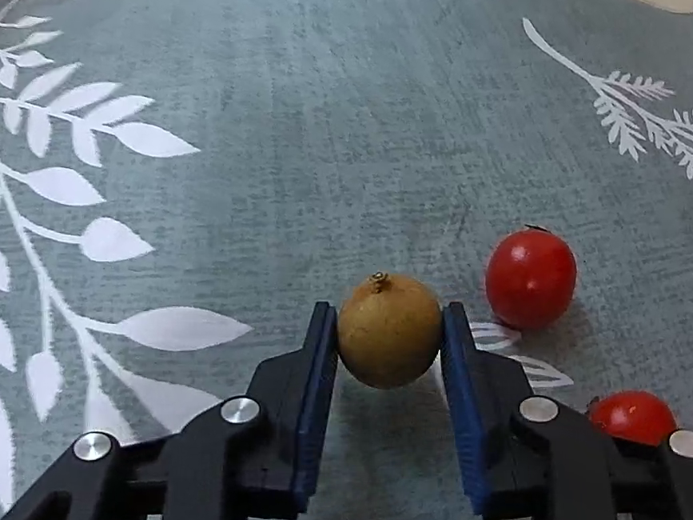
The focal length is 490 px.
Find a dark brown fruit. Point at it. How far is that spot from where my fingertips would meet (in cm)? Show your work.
Where the fingertips would meet: at (384, 324), depth ≈ 13.1 cm
Dark brown fruit: at (392, 319), depth ≈ 10.9 cm
Ahead = object depth - fingertip depth = 10.9 - 13.1 = -2.2 cm
Right of the fingertips ≈ 0.2 cm
Down from the fingertips ≈ -0.7 cm
Straight-line distance = √(ahead² + right² + down²) = √((-2.2)² + 0.2² + (-0.7)²) = 2.3 cm
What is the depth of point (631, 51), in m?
0.266
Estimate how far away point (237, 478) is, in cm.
6.5
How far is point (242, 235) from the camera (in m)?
0.161
